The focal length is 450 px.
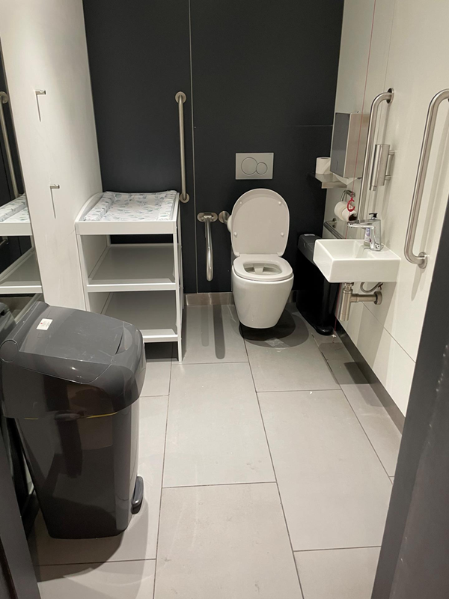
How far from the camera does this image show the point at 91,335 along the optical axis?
52.6 inches

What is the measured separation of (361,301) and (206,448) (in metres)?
1.02

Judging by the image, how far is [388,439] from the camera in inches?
78.7

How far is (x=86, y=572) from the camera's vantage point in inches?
56.2

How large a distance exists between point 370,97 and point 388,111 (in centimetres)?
28

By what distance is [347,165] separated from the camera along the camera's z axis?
2.39 m

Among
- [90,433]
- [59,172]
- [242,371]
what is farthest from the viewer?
[242,371]

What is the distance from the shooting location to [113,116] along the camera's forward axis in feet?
9.35

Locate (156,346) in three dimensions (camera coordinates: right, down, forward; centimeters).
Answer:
(-42, 29, 279)

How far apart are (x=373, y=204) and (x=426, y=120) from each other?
2.06ft

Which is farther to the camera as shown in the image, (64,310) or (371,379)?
(371,379)

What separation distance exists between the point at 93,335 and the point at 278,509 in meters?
0.95

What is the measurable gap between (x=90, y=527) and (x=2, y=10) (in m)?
1.79

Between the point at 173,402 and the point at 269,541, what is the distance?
35.2 inches

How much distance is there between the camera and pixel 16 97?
5.46 ft

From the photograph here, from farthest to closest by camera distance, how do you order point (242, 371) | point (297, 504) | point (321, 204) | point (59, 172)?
1. point (321, 204)
2. point (242, 371)
3. point (59, 172)
4. point (297, 504)

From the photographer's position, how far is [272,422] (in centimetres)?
210

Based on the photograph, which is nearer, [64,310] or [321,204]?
[64,310]

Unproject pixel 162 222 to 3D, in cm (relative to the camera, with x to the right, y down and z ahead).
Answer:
(-32, -40, 229)

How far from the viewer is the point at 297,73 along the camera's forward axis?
2.84 meters

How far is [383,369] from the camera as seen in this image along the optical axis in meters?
2.20

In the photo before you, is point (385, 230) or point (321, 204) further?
point (321, 204)

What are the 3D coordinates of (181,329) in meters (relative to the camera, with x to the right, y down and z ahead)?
(-0.28, 0.20, 2.89)
